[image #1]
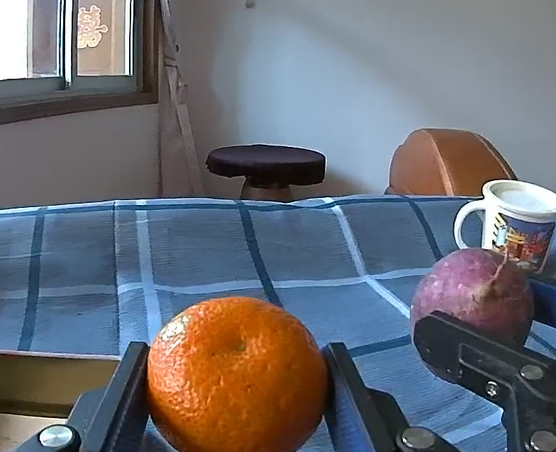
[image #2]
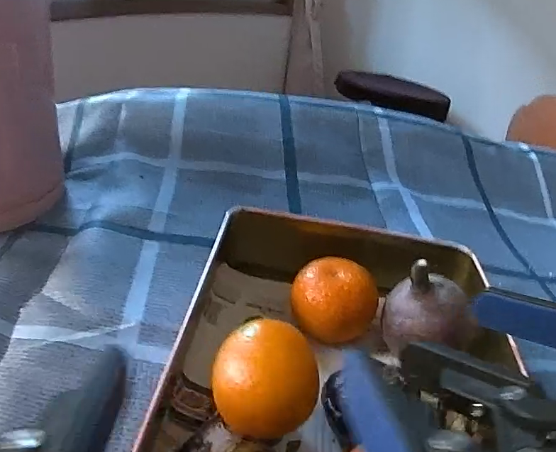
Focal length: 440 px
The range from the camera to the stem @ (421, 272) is 20.0 cm.
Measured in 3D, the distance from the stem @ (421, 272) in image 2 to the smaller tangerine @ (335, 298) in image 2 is 4.4 cm.
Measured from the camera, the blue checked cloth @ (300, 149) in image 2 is 40.1 cm away.
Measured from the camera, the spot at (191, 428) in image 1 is 8.7 cm away.
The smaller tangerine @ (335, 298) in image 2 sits 21.3 cm from the camera.
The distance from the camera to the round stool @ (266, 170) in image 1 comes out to 212.9 cm.
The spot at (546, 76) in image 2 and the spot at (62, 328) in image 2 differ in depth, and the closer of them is the spot at (62, 328) in image 2.
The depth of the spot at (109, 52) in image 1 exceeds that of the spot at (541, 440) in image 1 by 199.3 cm.
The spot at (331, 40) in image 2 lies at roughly 256.2 cm from the camera.
